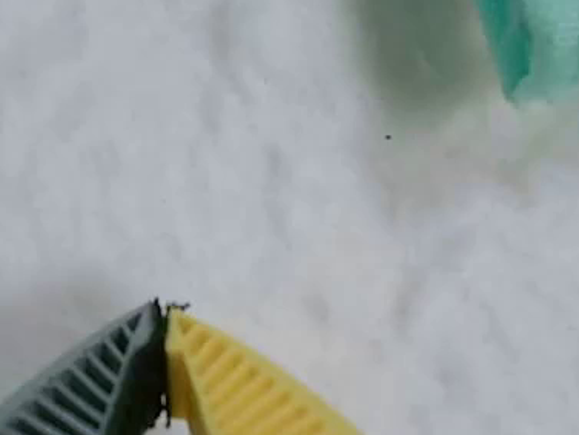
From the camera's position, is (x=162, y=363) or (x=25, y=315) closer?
(x=162, y=363)

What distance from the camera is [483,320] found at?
0.167 meters

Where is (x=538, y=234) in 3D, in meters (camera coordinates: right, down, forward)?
(0.057, 0.004, 0.170)

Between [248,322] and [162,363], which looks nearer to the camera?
[162,363]

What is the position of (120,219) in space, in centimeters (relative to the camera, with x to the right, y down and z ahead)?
(-4.3, 0.0, 17.3)

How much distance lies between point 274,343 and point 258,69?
0.226ft

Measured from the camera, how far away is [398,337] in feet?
0.544

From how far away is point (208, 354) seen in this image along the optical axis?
0.398 feet

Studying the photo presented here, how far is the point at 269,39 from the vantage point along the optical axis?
0.179 meters

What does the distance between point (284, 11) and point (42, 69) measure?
0.216 ft

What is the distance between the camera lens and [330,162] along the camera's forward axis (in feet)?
0.570

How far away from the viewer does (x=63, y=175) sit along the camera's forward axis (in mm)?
175

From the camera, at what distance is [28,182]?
0.175 meters

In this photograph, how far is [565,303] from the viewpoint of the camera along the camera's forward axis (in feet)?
0.547

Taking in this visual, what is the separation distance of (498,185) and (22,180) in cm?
11.9

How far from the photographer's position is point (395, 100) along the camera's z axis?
17.6cm

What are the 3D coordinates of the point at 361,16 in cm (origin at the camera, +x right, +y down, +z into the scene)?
(1.8, -5.1, 17.9)

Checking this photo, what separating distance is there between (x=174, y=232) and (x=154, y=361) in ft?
0.177

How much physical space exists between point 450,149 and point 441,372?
5.3 centimetres

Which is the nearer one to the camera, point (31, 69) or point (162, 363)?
point (162, 363)

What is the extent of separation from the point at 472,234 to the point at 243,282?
5.5cm
